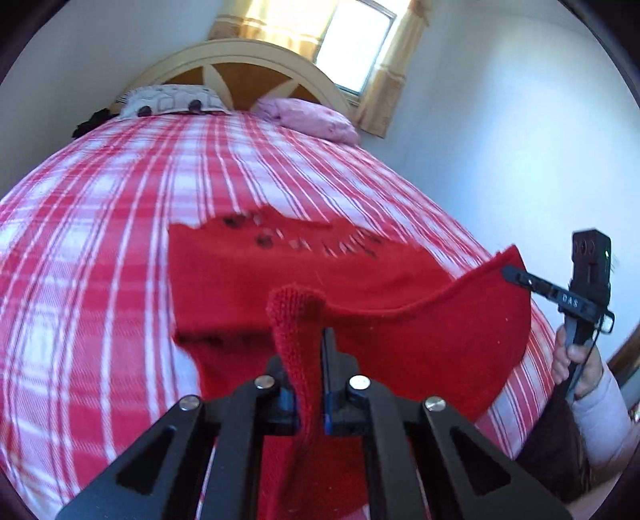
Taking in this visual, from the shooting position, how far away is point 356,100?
61.97 inches

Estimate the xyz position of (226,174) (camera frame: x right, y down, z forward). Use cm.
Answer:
(-17.6, -19.8, 44.7)

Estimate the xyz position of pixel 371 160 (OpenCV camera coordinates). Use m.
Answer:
(0.309, -0.599, 1.186)

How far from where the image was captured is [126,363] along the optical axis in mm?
143

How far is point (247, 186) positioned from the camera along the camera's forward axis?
43.3cm

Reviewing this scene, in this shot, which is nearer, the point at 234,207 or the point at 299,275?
the point at 299,275

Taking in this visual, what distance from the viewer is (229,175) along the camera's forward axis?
17.54 inches

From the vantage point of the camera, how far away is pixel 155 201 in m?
0.31

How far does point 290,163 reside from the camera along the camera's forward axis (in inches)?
25.54

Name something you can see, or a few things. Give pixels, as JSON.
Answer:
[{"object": "plaid bed", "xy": [100, 260]}, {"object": "red knit sweater", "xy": [400, 332]}]

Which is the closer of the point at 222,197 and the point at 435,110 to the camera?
the point at 222,197

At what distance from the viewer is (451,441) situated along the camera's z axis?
4.7 cm

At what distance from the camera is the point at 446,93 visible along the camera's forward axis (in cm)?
155.4

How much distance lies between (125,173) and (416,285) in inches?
22.21

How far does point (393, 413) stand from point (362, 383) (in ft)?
0.06

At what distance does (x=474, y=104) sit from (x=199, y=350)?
2383mm

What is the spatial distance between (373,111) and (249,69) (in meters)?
0.98

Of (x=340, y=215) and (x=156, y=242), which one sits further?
(x=340, y=215)
